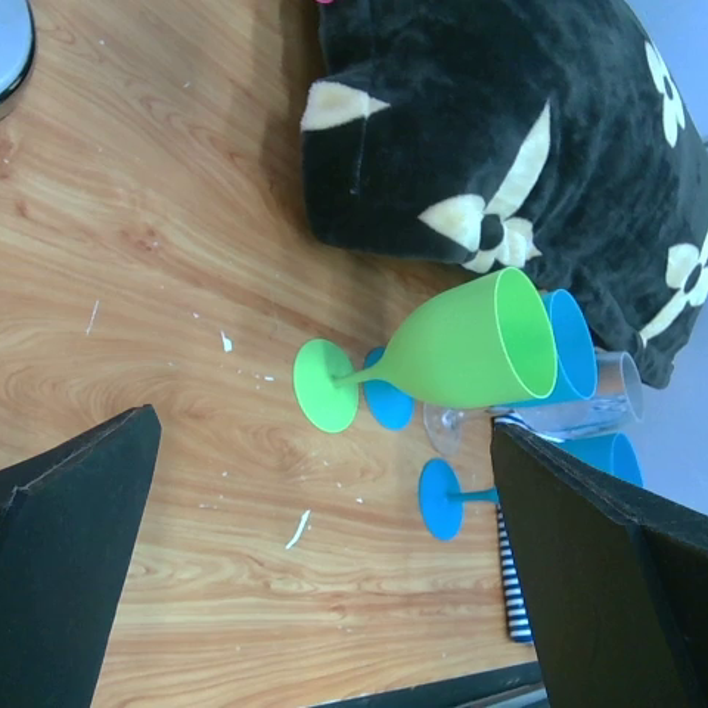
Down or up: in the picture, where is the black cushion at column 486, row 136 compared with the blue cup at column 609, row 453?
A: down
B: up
B
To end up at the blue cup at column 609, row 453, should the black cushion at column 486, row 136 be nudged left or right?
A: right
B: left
A
